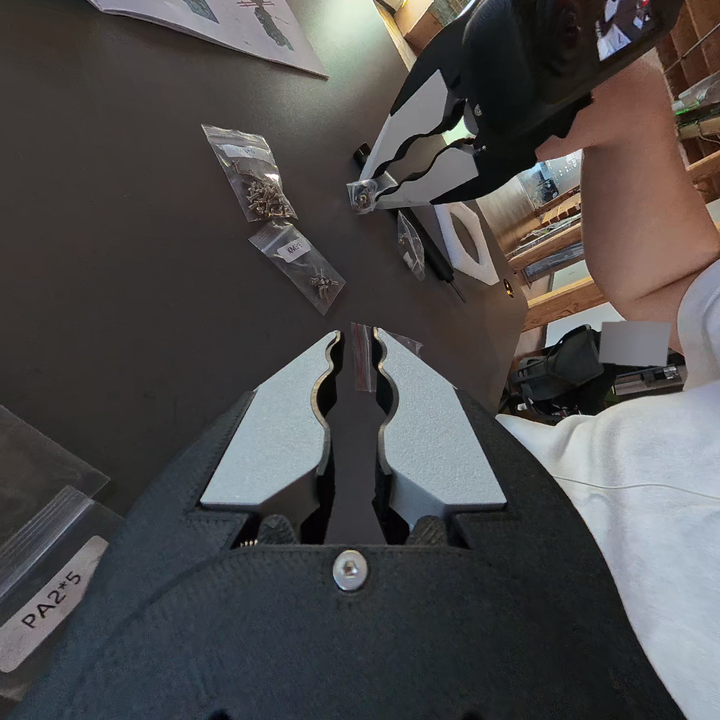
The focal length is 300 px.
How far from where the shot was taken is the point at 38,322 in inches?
4.04

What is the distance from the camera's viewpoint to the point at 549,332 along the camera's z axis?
4.766 meters

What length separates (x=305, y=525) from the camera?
0.145 meters

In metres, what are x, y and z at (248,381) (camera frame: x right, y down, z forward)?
(-0.055, 0.011, 0.147)

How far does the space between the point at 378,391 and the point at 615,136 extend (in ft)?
0.893

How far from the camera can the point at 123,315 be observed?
0.120m

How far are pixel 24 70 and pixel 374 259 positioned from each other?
0.203 m

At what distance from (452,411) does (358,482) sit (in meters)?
0.107

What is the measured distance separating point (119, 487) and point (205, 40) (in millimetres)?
273

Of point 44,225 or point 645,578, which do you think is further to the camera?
point 645,578

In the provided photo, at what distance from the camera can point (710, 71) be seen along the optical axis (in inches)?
177.54

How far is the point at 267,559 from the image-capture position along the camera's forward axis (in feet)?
0.169

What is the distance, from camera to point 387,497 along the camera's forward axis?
7.8cm

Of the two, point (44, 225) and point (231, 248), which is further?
point (231, 248)

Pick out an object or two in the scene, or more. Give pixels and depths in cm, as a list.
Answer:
- labelled bag [47,565]: 8.8 cm
- black screwdriver [438,253]: 32.0 cm
- dark table [117,233]: 12.8 cm

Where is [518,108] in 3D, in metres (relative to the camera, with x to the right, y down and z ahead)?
(0.058, -0.093, 0.111)

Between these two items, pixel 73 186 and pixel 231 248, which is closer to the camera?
pixel 73 186

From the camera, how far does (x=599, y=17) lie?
0.100 m
